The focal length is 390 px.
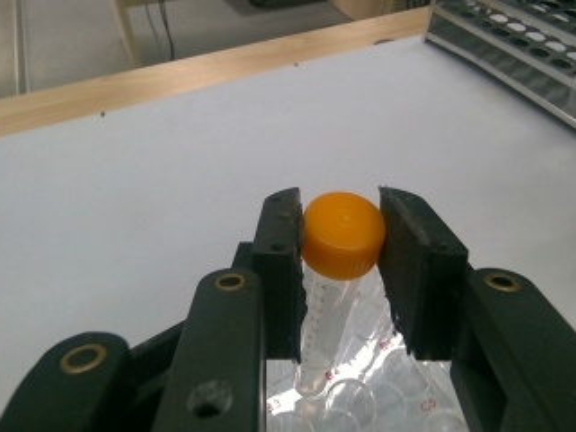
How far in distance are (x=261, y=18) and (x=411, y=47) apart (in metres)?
1.852

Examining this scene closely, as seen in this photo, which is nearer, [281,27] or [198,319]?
[198,319]

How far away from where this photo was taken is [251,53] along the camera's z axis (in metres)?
0.477

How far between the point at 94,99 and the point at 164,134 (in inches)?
4.90

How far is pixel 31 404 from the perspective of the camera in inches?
2.01

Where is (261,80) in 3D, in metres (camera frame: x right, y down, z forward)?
(-0.026, -0.138, 0.399)

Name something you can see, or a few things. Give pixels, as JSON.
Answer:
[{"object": "clear tube", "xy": [328, 312]}, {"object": "clear plastic rack", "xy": [351, 396]}]

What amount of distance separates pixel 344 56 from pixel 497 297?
0.413 meters

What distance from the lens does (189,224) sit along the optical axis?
10.86 inches

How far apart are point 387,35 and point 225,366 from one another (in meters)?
0.544

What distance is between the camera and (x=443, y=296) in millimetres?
79

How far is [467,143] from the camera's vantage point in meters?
0.337

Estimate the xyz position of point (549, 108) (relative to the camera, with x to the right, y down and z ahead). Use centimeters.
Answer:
(24.3, -10.0, 35.3)

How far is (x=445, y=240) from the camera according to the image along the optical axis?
0.079 meters

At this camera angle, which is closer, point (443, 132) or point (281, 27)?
point (443, 132)

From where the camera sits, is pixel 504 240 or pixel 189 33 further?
pixel 189 33

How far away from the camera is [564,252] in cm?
26.0

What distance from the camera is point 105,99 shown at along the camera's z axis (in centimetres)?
40.8
